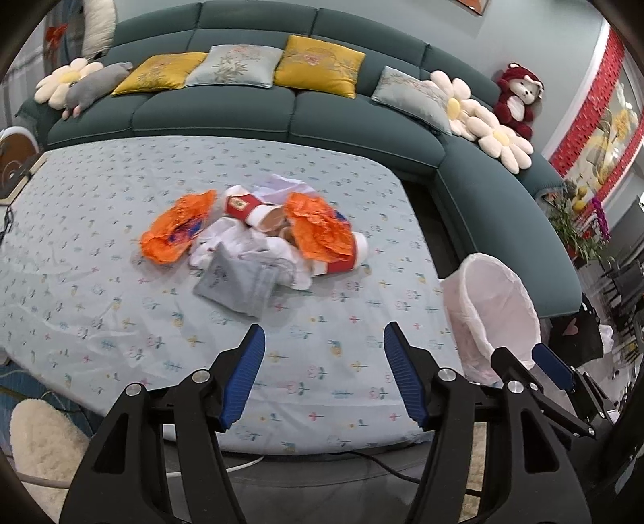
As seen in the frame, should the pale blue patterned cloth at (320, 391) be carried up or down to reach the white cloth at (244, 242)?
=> up
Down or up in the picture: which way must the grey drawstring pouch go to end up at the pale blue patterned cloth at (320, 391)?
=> down
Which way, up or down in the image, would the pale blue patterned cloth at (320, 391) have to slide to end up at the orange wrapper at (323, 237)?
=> up
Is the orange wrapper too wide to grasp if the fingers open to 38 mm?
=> yes
